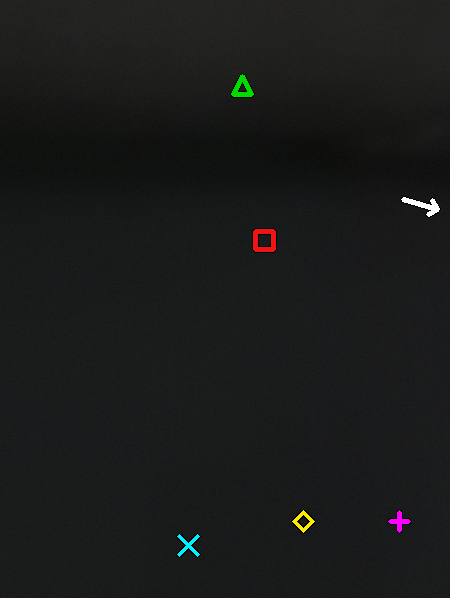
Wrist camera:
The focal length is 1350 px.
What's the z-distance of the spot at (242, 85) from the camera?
about 0.099 m

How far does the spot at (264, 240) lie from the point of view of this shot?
about 0.106 m

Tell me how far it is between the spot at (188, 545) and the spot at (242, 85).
about 0.036 m

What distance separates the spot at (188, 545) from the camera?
about 0.108 m

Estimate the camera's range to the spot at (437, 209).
about 0.111 m

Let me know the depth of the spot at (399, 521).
about 0.114 m

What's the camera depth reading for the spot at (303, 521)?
about 0.111 m

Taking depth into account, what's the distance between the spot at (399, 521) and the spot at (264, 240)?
about 0.026 m

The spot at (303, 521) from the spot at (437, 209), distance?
about 0.027 m

